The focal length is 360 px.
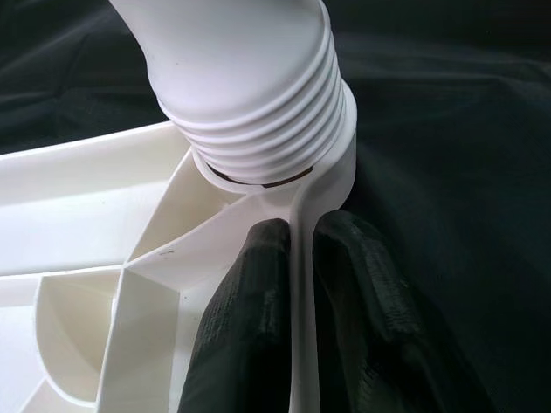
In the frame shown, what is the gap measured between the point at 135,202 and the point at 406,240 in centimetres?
12.5

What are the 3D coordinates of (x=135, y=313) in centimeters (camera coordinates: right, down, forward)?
(-4.8, 3.7, 12.2)

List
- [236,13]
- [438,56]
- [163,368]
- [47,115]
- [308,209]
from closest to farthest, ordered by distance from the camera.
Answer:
[236,13] < [308,209] < [163,368] < [438,56] < [47,115]

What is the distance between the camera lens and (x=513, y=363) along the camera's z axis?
10.3 centimetres

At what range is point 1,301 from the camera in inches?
6.67

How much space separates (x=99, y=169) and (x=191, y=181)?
2.84 inches

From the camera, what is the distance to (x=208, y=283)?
0.142m

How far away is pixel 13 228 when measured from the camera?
191mm

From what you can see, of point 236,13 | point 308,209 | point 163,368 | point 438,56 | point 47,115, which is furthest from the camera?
point 47,115

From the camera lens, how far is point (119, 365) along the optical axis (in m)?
0.111

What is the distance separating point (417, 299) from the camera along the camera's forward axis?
62 mm

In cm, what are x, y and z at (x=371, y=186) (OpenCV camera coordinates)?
(3.9, -0.8, 14.2)

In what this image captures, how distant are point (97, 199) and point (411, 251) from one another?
0.495 ft

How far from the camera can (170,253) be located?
123mm

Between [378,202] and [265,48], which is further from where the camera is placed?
[378,202]

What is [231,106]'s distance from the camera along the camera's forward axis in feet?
0.275

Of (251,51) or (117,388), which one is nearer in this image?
(251,51)

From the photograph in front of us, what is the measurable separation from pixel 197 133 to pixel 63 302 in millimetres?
90

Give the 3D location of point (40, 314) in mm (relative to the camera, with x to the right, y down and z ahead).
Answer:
(-82, 38, 124)

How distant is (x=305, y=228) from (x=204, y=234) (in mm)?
37

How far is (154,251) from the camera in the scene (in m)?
0.121

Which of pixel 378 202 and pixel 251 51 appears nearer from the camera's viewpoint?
pixel 251 51

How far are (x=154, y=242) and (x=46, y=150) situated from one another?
0.084 meters
